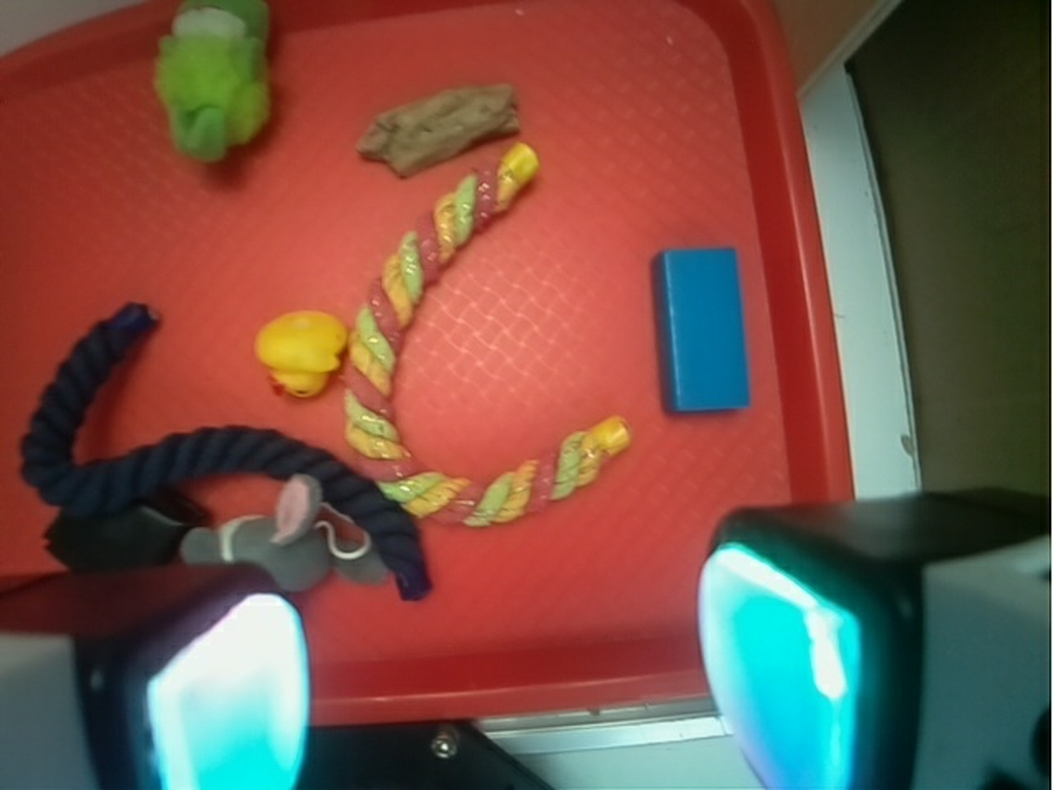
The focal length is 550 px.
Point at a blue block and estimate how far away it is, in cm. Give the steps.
Location: (703, 328)
Endpoints: (694, 249), (708, 412)
Apparent span = sqrt((708 - 694)^2 + (412 - 249)^2) = 164 px
True span ≈ 6.4 cm
Depth = focal length * true span / apparent span = 550 * 6.4 / 164 = 21.5 cm
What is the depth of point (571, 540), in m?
0.22
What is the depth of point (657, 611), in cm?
21.9
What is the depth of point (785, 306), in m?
0.22
